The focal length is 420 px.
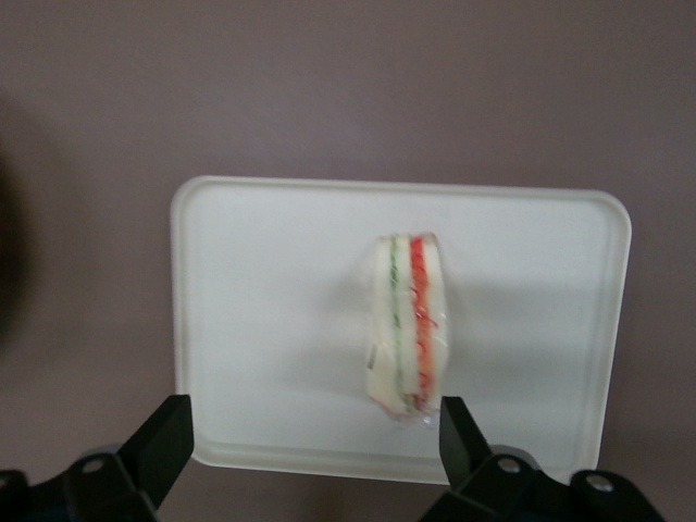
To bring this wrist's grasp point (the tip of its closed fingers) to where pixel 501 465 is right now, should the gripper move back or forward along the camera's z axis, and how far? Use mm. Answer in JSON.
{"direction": "back", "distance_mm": 61}

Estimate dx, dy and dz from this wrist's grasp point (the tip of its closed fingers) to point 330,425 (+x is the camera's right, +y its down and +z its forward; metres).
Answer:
(-0.007, 0.094, 0.223)

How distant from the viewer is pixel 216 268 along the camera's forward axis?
37.1 centimetres

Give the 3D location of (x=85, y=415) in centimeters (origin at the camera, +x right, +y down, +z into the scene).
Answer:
(-25.6, 14.4, 40.4)

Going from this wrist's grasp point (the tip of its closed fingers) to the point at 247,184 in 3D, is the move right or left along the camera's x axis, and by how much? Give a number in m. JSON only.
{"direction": "left", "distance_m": 0.076}

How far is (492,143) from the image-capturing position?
1.120 feet

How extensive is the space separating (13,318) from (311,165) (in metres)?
0.32

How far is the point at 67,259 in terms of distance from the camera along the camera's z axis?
38.1 centimetres

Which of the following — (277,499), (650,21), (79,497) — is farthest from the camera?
(277,499)

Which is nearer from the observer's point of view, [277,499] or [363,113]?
[363,113]

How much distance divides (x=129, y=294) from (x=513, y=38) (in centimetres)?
39.1

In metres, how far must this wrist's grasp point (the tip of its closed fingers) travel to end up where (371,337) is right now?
0.15

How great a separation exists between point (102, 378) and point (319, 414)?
208 mm

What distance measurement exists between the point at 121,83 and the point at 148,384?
26.9 cm

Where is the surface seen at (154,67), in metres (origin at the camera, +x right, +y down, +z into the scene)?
(-0.165, -0.167, 0.352)

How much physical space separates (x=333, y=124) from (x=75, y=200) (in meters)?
0.24

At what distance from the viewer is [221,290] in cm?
37.4

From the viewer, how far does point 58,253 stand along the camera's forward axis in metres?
0.38

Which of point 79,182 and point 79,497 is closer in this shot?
point 79,497

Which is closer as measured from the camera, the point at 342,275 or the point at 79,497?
the point at 79,497

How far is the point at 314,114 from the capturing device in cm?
34.8

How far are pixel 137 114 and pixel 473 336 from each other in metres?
0.35

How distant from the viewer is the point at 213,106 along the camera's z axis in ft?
1.16

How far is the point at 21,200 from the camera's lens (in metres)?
0.38

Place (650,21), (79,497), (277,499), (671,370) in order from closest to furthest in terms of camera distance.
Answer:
(79,497) → (650,21) → (671,370) → (277,499)

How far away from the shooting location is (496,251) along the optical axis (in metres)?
0.35

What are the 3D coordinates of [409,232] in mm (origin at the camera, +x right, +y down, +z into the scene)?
(49, -29, 356)
